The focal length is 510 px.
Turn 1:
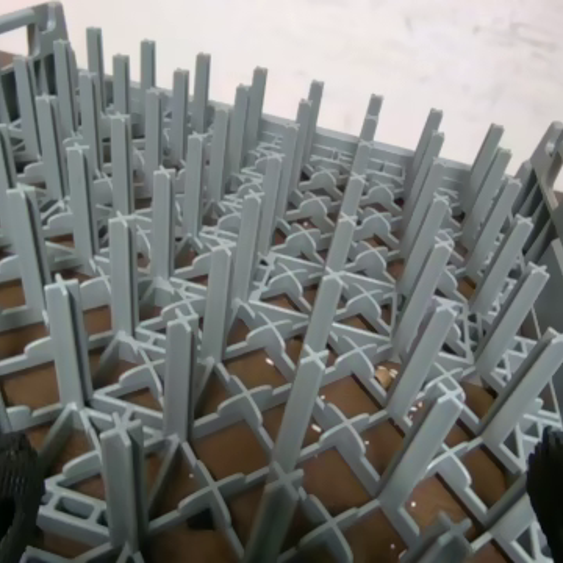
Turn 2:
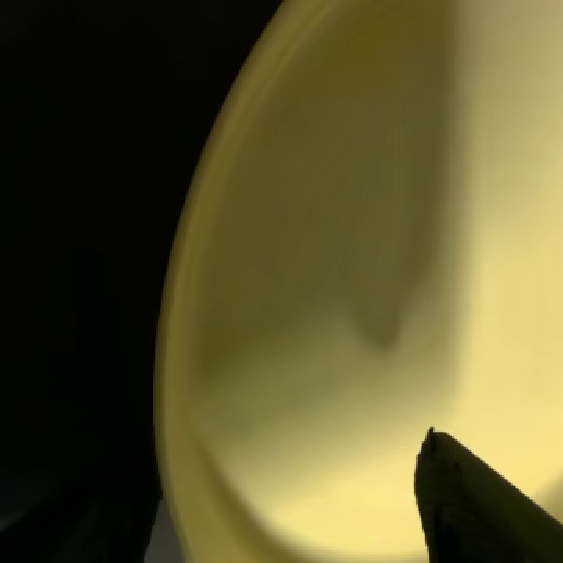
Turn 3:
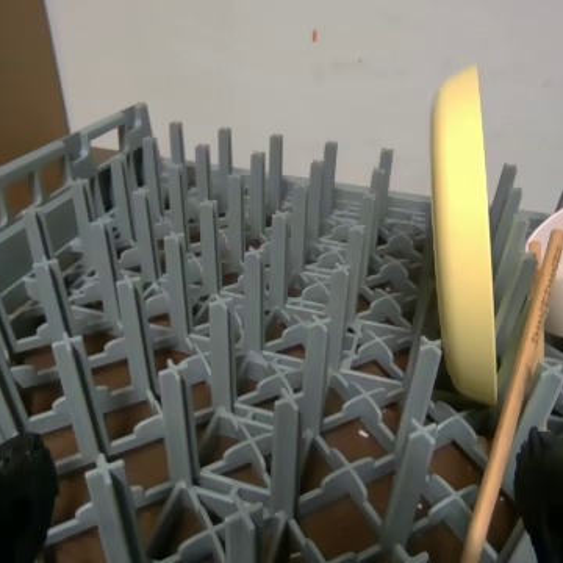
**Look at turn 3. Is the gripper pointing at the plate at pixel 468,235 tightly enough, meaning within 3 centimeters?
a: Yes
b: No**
b

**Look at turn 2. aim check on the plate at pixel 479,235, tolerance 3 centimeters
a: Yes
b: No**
b

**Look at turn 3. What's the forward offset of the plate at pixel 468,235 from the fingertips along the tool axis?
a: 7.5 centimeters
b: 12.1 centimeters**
b

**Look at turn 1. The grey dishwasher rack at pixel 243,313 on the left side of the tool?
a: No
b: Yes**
b

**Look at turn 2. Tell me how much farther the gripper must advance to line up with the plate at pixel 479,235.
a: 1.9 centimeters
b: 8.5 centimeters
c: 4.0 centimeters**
c

